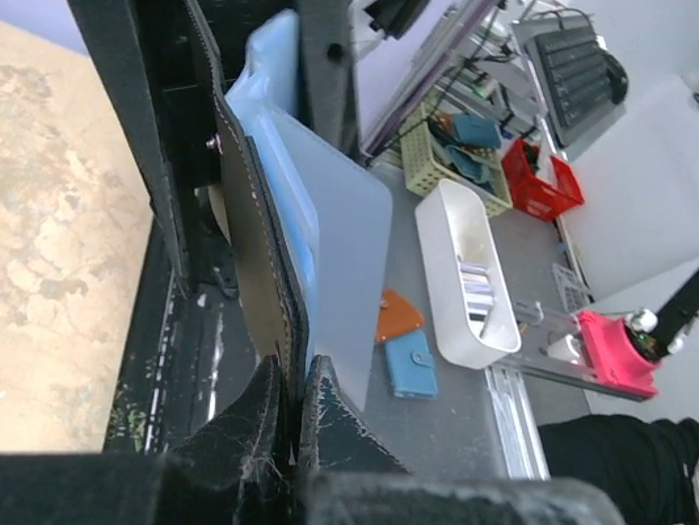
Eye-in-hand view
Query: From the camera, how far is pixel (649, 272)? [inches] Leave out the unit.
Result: 104.8
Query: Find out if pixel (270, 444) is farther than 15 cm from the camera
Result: no
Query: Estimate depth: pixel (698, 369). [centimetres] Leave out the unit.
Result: 213.8
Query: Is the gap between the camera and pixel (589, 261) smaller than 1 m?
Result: no
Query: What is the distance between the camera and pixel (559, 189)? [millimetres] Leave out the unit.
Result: 3110
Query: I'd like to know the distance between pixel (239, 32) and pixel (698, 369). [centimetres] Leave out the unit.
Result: 250.1
